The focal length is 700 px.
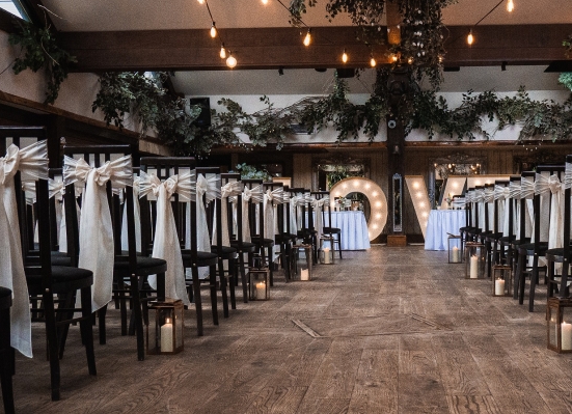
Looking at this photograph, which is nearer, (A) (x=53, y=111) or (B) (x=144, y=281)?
(B) (x=144, y=281)

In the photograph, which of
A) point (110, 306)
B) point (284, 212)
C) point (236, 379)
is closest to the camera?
point (236, 379)

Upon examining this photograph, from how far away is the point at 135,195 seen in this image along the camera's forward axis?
422cm

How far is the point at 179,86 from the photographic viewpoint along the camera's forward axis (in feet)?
49.1

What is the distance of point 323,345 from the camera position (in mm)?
3655

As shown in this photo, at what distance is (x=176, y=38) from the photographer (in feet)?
36.3

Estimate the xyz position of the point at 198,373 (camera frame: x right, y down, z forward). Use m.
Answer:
(-0.37, 0.72, 3.09)

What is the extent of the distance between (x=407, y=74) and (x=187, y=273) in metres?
7.82

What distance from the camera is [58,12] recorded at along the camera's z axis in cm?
1076

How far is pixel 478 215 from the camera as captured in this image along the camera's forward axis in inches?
368

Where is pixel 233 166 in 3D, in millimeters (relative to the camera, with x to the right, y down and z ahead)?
(-1110, -872, 15378)

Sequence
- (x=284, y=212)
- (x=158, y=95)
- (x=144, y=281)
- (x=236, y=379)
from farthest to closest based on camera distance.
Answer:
1. (x=158, y=95)
2. (x=284, y=212)
3. (x=144, y=281)
4. (x=236, y=379)

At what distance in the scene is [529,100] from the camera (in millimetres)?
14046

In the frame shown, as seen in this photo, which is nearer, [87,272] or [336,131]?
[87,272]

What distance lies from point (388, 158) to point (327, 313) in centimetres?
1013

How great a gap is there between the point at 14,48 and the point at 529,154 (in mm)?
10139

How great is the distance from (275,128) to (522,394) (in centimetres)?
1246

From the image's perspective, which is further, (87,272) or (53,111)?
(53,111)

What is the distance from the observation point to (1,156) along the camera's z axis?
2768mm

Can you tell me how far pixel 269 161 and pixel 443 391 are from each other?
13.2 meters

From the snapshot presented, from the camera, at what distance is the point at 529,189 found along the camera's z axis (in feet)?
17.2

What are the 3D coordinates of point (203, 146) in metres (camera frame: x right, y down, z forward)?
(-1.66, -1.24, 14.83)

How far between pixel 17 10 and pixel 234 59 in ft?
10.6
